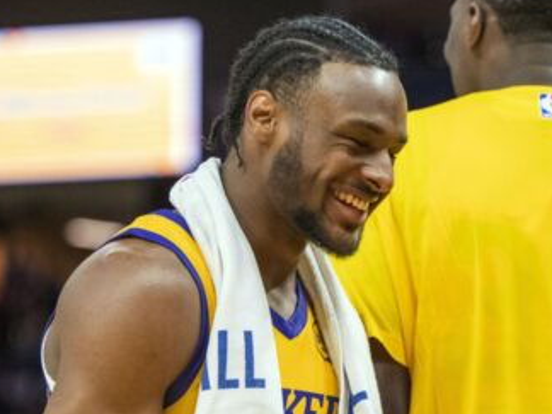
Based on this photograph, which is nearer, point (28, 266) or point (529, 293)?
point (529, 293)

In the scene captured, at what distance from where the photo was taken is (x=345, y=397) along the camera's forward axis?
5.30 meters

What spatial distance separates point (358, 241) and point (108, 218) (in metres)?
34.5

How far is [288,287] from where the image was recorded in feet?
17.9

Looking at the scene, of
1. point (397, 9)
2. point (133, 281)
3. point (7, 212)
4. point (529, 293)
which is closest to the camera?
point (133, 281)

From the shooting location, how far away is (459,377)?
5750 millimetres

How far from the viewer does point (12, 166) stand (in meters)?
35.6

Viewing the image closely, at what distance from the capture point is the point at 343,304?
5.55 m

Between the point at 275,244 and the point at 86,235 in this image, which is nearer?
the point at 275,244

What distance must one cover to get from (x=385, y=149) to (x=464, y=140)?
0.87 m

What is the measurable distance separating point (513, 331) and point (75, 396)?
1358 millimetres

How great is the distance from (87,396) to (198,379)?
0.27 m

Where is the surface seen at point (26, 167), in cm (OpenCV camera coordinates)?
(-281, -44, 3556)

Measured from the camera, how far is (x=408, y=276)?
590cm

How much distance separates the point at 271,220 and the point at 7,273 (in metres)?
27.4

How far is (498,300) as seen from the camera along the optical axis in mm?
5756

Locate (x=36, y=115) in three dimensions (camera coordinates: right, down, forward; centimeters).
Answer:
(-266, -102, 3515)

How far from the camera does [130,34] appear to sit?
35094mm

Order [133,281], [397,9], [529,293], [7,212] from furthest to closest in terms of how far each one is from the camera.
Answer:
1. [7,212]
2. [397,9]
3. [529,293]
4. [133,281]

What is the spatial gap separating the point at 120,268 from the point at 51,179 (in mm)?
30867

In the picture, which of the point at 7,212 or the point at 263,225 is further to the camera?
the point at 7,212

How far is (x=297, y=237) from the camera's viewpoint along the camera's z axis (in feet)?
17.4

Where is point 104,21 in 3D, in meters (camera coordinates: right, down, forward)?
(-2.05, -2.23, 37.86)
